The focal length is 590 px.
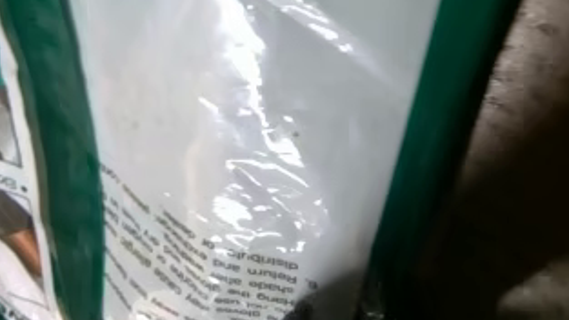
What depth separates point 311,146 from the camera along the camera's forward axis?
8.1 centimetres

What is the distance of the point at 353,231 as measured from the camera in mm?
86

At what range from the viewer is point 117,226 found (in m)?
0.127

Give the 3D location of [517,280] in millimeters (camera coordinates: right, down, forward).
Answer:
(31, 16, 77)

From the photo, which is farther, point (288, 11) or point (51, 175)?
point (51, 175)

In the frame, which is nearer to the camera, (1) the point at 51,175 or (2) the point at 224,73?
(2) the point at 224,73

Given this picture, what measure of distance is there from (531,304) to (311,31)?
4.7cm

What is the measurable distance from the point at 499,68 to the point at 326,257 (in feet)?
0.135

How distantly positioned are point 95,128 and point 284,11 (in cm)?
5.4

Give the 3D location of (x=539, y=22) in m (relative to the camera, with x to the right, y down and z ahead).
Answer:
(0.026, -0.014, 0.058)

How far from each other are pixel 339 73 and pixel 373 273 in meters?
0.033

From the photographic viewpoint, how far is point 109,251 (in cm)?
13.6

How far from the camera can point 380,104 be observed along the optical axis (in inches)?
2.81

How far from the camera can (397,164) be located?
0.076 metres

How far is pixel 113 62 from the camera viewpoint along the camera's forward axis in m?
0.098

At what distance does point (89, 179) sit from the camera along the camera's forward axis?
0.411 feet

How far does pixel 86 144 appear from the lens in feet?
0.387

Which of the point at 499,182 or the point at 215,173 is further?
the point at 215,173

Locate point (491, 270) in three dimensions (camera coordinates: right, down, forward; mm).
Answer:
(29, 15, 79)

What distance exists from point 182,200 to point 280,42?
0.040 m

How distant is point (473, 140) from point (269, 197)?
33 mm

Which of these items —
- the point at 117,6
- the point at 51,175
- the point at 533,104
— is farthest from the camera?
the point at 51,175

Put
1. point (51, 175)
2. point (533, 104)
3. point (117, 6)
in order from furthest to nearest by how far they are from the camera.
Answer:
point (51, 175)
point (117, 6)
point (533, 104)
